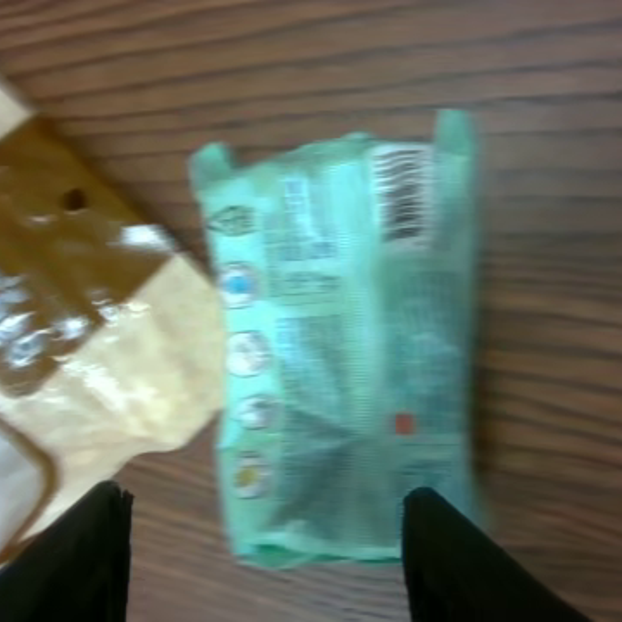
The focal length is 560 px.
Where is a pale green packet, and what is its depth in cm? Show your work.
Location: (341, 223)
Edge pixels: (226, 353), (472, 330)
Size in the image = √((472 - 226)² + (353 - 330)²) = 247 px
Physical size ≈ 6.7 cm
Distance = focal length × physical size / size in the image = 560 × 6.7 / 247 = 15.2 cm
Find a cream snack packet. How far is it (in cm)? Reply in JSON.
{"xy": [2, 287], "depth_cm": 16.6}
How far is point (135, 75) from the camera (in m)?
0.184
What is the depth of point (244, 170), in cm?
17.6
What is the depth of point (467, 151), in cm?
15.7
